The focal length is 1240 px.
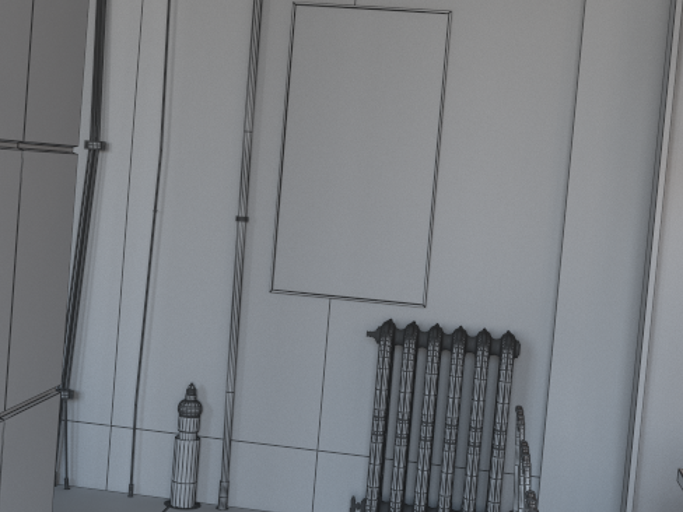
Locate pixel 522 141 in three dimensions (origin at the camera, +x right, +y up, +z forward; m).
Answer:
(0.80, 0.51, 5.56)

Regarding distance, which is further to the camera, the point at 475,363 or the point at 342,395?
the point at 342,395

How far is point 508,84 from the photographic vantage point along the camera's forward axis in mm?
5555

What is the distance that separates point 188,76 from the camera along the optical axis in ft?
18.8

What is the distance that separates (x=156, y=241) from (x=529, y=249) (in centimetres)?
172

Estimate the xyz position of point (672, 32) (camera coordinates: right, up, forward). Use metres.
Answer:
(1.26, 0.85, 4.80)

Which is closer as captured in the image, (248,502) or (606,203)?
(606,203)

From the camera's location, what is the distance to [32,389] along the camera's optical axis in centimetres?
395

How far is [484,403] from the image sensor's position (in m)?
5.34

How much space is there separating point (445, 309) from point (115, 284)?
155 centimetres

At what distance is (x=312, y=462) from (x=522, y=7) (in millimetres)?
2268

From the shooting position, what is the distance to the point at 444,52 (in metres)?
5.57

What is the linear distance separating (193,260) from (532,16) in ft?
6.21

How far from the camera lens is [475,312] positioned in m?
5.63

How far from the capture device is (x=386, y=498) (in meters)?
5.73

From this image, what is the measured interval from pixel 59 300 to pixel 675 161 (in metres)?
2.42

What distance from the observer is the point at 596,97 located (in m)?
5.35

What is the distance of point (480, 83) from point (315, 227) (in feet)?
3.23

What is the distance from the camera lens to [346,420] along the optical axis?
5727 mm

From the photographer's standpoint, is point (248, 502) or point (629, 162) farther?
point (248, 502)

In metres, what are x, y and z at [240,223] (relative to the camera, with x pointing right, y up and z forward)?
(-0.47, 0.15, 5.66)
